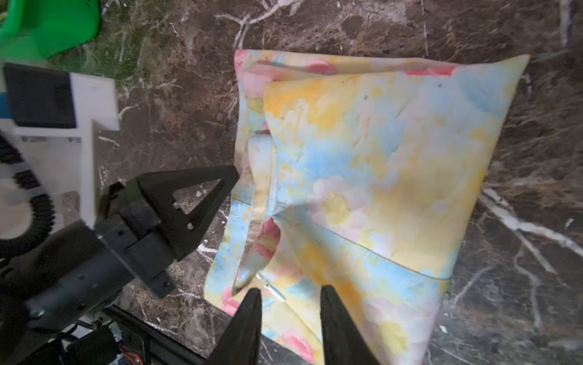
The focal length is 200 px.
Query: Which one is deeper in the image, the spot at [379, 102] or the spot at [248, 301]? Reply in plain English.
Result: Of the spot at [248, 301] and the spot at [379, 102], the more remote from the camera is the spot at [379, 102].
Query: Which one is deeper in the image, the spot at [237, 327] or the spot at [135, 312]? Reply in plain English.
Result: Of the spot at [135, 312] and the spot at [237, 327], the more remote from the camera is the spot at [135, 312].
Query: Which one is deeper in the image, the spot at [480, 26] or the spot at [229, 262]? Reply in plain English.
Result: Of the spot at [229, 262] and the spot at [480, 26], the more remote from the camera is the spot at [229, 262].
Query: what's the real distance the spot at [499, 124] to the spot at [480, 26]
Reply in plain English.
Result: The actual distance between the spot at [499, 124] and the spot at [480, 26] is close to 6.5 cm.
